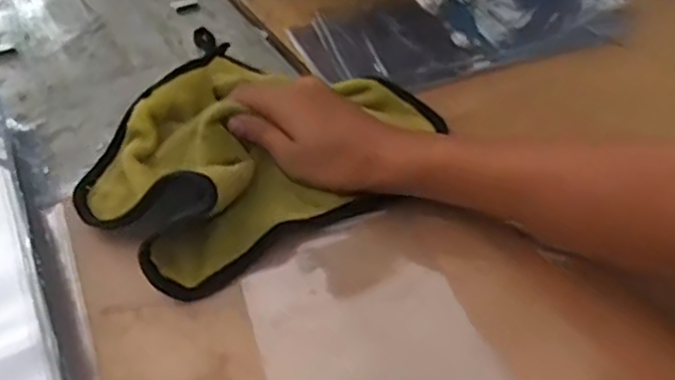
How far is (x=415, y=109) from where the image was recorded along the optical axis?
515mm

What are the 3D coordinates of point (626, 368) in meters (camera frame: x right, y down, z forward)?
(0.150, 0.093, 0.346)

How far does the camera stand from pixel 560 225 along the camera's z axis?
37.2 cm

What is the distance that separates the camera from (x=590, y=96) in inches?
22.89

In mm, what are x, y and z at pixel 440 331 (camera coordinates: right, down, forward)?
(57, 78, 366)

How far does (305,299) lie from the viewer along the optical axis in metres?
0.391

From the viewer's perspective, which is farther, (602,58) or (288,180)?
(602,58)

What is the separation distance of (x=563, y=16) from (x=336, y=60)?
0.741ft

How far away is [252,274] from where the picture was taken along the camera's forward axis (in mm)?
408

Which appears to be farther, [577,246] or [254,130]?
[254,130]

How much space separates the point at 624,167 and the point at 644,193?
0.053 ft

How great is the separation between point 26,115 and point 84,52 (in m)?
0.106

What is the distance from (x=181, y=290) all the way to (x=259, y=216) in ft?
0.234

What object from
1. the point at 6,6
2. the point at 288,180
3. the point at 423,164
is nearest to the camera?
the point at 423,164

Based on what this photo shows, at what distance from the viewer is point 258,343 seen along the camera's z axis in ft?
1.213

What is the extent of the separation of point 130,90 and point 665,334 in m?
0.463

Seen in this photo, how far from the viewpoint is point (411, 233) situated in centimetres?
41.9

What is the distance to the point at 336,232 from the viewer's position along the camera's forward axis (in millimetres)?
426

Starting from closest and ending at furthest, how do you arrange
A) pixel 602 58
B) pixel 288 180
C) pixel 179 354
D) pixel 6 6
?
pixel 179 354 → pixel 288 180 → pixel 602 58 → pixel 6 6

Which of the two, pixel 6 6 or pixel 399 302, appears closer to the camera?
pixel 399 302

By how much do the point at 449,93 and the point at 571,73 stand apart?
0.401 ft

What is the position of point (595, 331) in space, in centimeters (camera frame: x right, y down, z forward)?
(14.1, 7.7, 36.4)

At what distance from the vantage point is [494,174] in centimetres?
38.3
